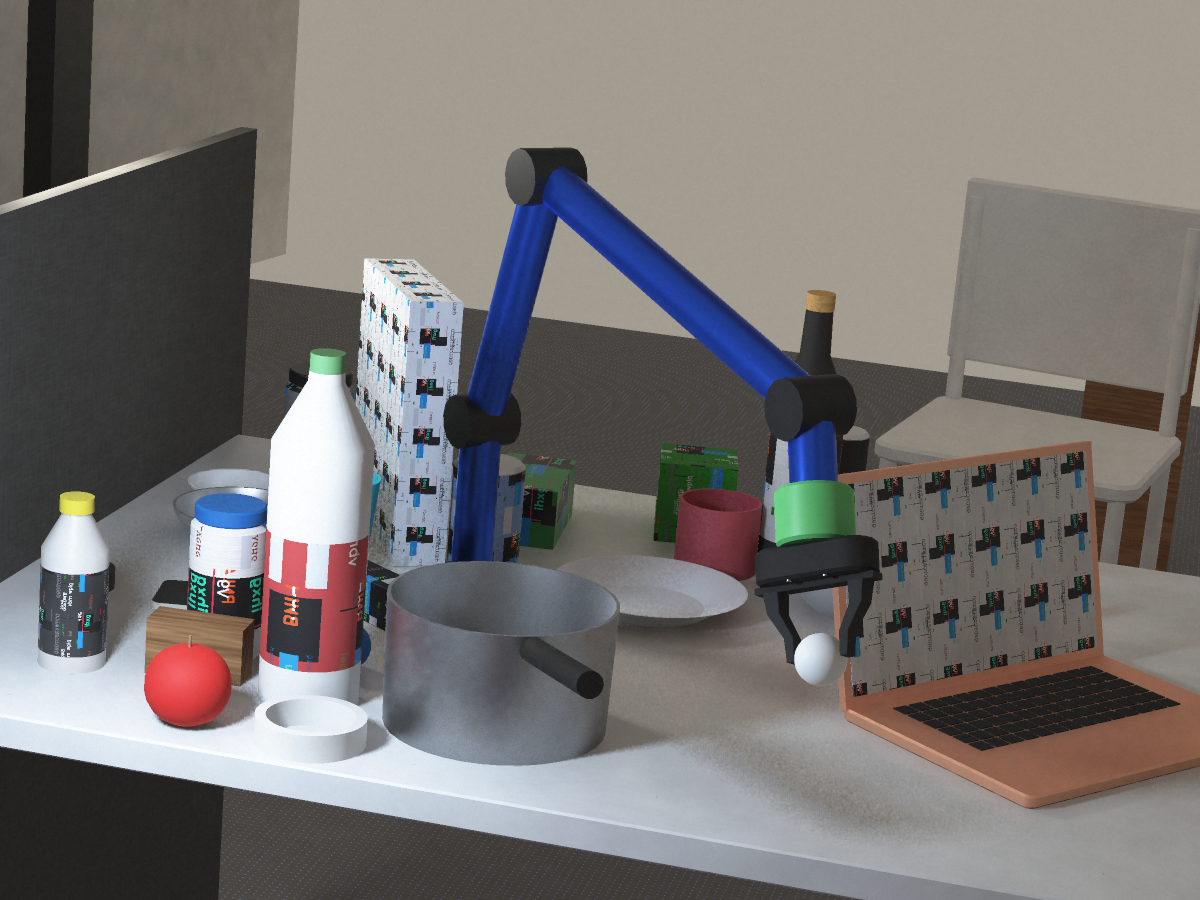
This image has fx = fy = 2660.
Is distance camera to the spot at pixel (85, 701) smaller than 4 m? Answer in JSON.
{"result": true}
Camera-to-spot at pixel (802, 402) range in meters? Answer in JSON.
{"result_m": 2.17}
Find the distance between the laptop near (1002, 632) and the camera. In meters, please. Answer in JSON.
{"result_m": 2.50}
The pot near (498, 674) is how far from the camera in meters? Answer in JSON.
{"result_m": 2.19}
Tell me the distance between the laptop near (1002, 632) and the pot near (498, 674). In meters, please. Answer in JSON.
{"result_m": 0.56}
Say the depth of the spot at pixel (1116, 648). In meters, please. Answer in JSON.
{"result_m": 2.65}
